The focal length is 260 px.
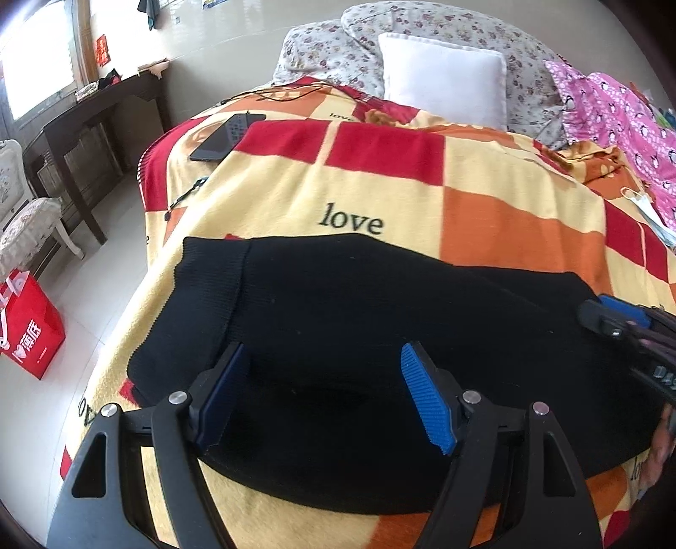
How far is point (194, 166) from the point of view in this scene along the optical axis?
15.02 inches

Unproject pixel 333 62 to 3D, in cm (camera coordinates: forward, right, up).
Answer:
(65.9, 3.1, 71.9)

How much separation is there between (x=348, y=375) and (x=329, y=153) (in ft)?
0.708

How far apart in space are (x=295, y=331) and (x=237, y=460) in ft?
0.247

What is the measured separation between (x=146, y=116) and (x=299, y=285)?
197.9 centimetres

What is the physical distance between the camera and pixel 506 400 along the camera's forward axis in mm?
106

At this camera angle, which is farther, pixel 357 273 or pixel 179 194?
pixel 179 194

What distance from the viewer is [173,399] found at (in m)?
0.068

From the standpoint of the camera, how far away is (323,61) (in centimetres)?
66.9

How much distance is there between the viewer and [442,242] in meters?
0.194

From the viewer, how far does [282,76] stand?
75.2 centimetres

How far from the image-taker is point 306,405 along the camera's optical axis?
0.116 metres

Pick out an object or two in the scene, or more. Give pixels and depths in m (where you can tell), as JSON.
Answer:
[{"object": "dark wooden desk", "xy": [97, 110]}, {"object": "pale tiled floor", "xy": [101, 270], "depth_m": 0.967}, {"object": "red shopping bag", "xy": [30, 325]}, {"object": "white pillow", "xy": [444, 80], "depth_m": 0.507}, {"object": "bright window", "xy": [33, 58]}, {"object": "white upholstered chair", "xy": [21, 210]}]

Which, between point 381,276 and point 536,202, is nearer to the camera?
point 381,276

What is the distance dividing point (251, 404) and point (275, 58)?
55.16 inches

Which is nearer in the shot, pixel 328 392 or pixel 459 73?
pixel 328 392

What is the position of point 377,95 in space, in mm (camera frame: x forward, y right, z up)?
(648, 162, 554)

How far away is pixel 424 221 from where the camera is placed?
204 millimetres
